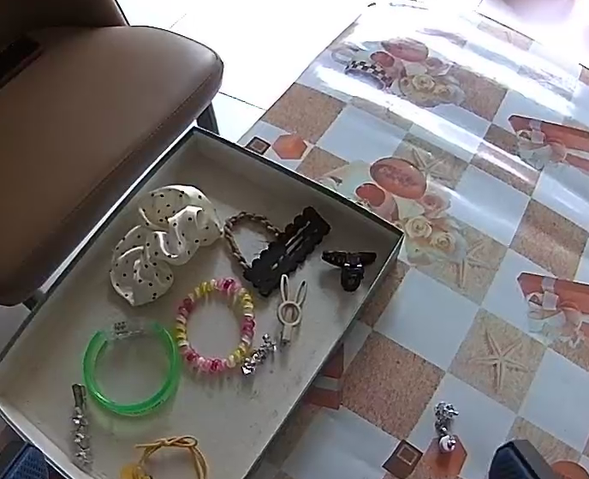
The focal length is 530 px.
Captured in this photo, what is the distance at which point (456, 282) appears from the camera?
416mm

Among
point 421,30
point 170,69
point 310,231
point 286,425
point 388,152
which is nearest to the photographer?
point 286,425

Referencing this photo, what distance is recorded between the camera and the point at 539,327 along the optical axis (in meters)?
0.39

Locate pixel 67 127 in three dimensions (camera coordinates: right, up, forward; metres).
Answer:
(-0.313, 0.163, 0.676)

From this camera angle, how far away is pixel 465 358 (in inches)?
15.14

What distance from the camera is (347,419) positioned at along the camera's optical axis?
0.36 m

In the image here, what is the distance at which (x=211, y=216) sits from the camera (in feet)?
1.34

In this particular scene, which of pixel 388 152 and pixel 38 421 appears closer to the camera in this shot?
pixel 38 421

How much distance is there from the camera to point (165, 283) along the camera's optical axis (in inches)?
15.58

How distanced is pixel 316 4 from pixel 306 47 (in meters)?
0.21

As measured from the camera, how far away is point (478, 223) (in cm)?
44.4

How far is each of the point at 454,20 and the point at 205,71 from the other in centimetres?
35.5

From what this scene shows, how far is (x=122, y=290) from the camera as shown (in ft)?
1.34

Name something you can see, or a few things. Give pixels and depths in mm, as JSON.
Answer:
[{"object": "tabletop", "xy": [538, 193], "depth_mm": 458}, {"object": "small silver charm", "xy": [446, 426], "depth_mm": 359}, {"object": "tray", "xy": [336, 326], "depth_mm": 397}]

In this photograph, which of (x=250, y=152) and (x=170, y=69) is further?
(x=170, y=69)

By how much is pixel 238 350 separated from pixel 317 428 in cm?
8.1

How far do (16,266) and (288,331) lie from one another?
0.39 meters

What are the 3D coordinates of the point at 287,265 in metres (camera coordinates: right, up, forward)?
(-0.006, -0.020, 0.415)
